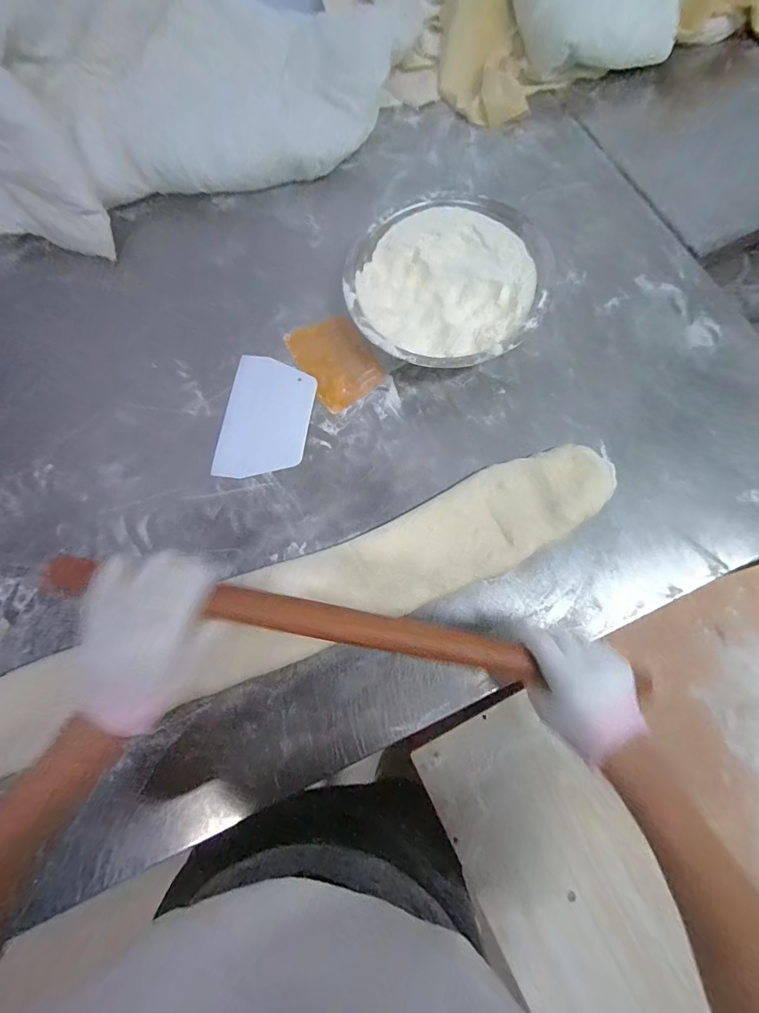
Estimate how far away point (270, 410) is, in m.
0.59
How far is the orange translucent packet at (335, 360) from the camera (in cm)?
61.9
